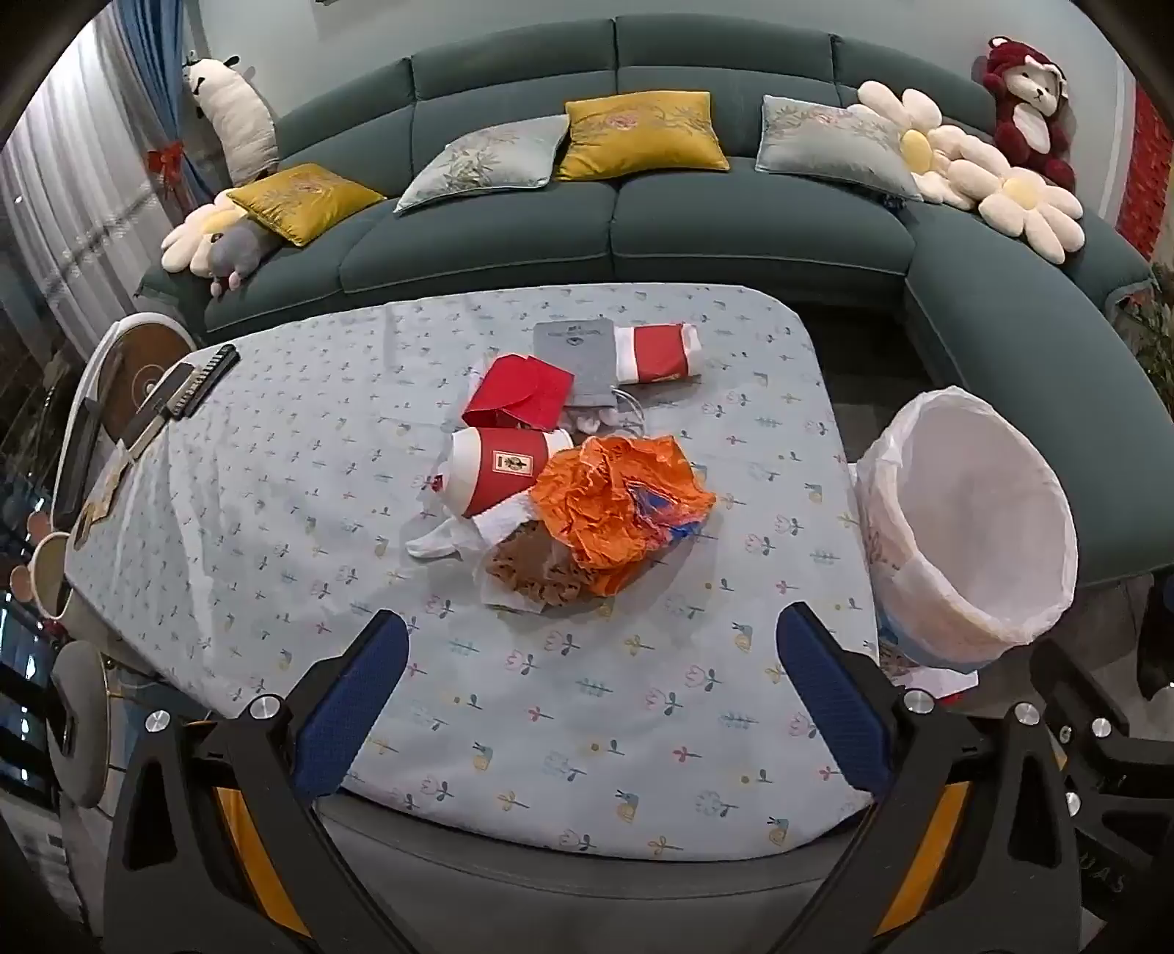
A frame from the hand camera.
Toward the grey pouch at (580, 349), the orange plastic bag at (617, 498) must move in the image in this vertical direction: up.
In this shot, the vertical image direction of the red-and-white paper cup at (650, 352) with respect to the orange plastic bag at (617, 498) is up.
